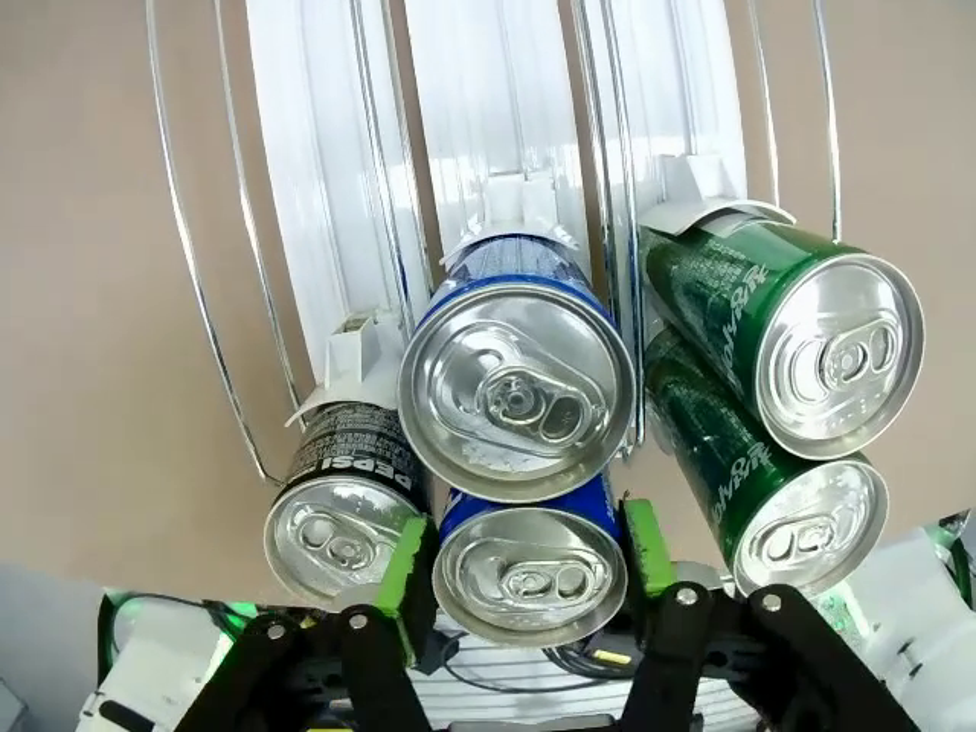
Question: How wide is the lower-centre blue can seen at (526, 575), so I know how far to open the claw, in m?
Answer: about 0.046 m

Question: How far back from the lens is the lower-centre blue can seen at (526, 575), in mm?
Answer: about 127 mm

